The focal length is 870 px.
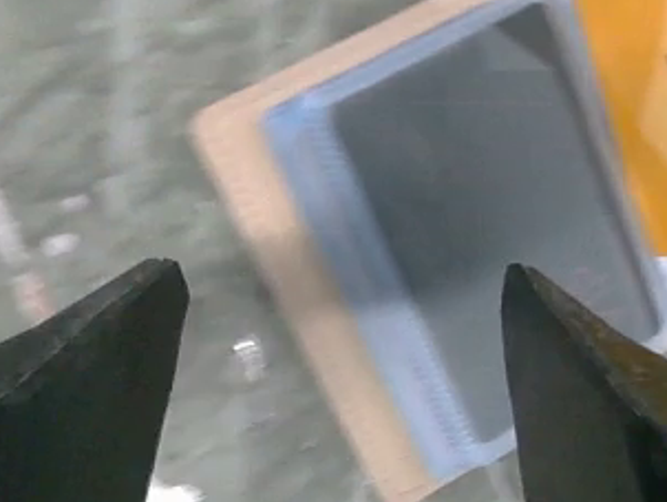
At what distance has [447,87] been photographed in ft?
0.618

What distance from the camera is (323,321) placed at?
195 millimetres

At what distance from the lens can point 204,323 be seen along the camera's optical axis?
7.44 inches

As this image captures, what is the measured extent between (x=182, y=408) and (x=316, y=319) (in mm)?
35

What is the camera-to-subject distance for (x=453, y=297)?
0.658ft

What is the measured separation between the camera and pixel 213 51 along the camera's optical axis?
0.176 meters

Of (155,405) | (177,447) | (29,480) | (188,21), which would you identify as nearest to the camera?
(29,480)

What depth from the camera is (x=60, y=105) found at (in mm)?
172

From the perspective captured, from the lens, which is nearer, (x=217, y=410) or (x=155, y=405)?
(x=155, y=405)

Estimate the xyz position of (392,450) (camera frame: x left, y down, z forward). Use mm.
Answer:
(-14, 46, 207)

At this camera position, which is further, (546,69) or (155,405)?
(546,69)

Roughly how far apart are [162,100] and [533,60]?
0.270 feet

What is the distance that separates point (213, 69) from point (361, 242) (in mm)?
49

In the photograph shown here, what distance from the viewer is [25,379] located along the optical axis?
0.092 m

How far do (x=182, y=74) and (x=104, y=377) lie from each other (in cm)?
8.1

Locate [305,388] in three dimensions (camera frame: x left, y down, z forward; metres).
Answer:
(0.006, 0.030, 0.198)

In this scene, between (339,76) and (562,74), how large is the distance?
2.06 inches

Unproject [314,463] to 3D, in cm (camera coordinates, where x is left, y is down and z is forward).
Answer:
(0.4, 4.8, 20.3)

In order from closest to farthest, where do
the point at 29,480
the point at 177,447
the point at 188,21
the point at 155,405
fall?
the point at 29,480 < the point at 155,405 < the point at 188,21 < the point at 177,447

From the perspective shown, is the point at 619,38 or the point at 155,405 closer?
the point at 155,405

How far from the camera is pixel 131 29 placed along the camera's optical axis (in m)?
0.172

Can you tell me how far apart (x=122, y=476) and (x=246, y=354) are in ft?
0.232

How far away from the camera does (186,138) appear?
7.05 inches
